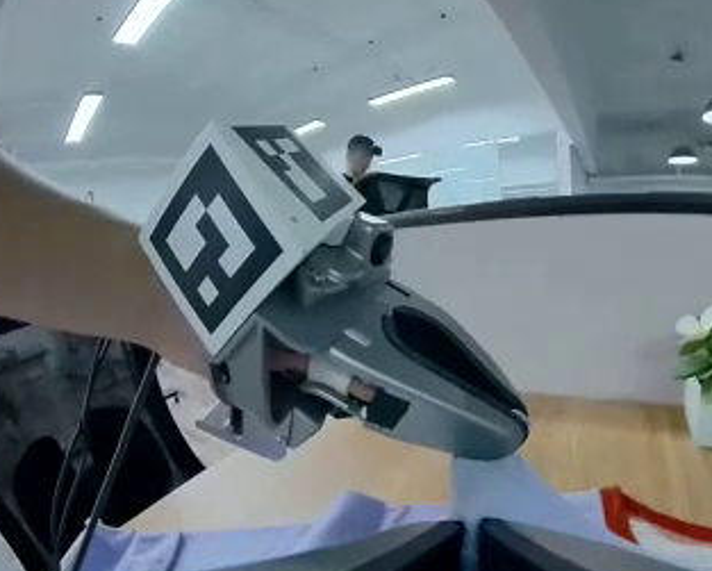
<question>How far is point (642, 126) from where the picture was taken? Answer in a sentence.</question>
<answer>Point (642, 126) appears at a camera distance of 13.3 ft.</answer>
<question>How far from the camera would you say point (185, 421) is? Answer in a sentence.</question>
<answer>The camera depth at point (185, 421) is 8.0 ft.</answer>
<question>Which is closer to the camera if you compare point (656, 67) and point (472, 235)? Answer in a sentence.</question>
<answer>Between point (656, 67) and point (472, 235), the one more in the foreground is point (472, 235).</answer>
<question>Identify the one closer to the camera: point (356, 349) or point (512, 351). Answer in a sentence.</question>
<answer>Between point (512, 351) and point (356, 349), the nearer to the camera turns out to be point (356, 349).</answer>
<question>Give me the range from the camera to point (660, 87). Answer in a sentence.</question>
<answer>Looking through the camera, point (660, 87) is about 10.7 ft away.</answer>
